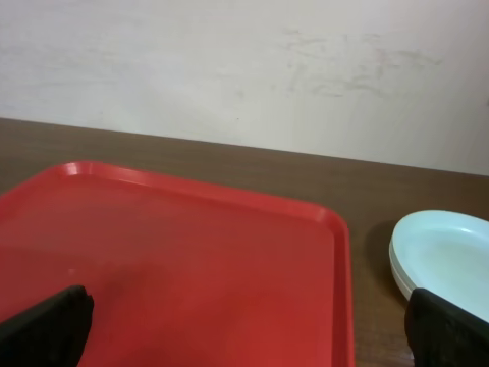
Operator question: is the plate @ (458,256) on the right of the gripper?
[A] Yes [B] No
[A]

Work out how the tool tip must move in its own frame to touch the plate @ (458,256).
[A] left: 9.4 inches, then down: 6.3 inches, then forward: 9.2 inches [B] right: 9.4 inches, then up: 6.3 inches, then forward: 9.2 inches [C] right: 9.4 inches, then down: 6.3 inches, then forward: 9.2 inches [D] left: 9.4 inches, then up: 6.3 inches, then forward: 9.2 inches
[C]

